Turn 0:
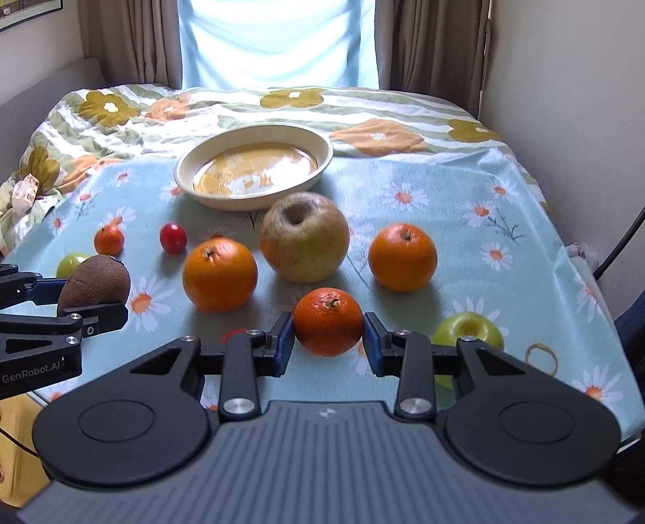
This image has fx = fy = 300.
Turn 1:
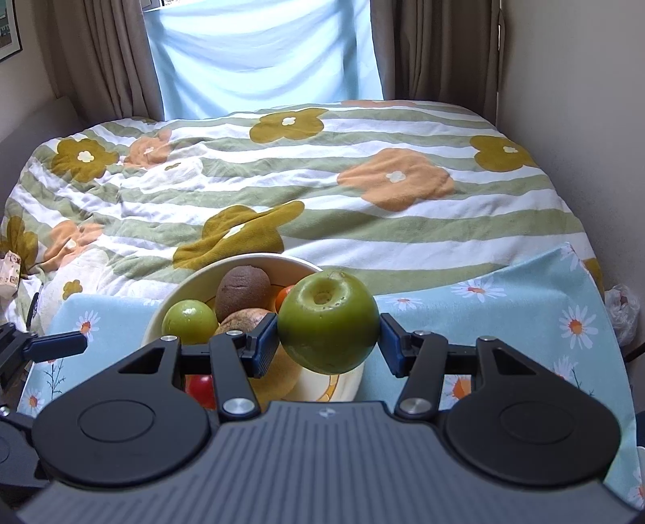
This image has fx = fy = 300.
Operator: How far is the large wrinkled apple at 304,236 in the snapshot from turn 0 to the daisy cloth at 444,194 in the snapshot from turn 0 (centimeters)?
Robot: 21.7 cm
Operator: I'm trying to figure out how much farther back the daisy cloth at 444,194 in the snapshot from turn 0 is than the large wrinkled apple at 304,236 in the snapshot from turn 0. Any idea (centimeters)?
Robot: 13.2 cm
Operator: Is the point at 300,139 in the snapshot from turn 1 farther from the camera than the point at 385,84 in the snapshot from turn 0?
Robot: nope
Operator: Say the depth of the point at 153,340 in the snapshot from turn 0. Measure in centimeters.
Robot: 20.8 cm
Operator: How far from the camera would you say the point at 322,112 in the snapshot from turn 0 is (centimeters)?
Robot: 100.3 cm
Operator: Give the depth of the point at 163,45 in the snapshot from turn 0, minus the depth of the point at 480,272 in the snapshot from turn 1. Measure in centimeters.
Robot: 70.9 cm
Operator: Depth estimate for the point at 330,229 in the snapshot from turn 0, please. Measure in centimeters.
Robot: 22.1 cm
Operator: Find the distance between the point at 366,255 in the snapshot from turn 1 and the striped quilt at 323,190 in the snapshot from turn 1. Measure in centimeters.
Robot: 23.3 cm
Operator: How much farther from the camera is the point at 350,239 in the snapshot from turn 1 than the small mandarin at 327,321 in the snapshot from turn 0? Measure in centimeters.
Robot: 46.9 cm
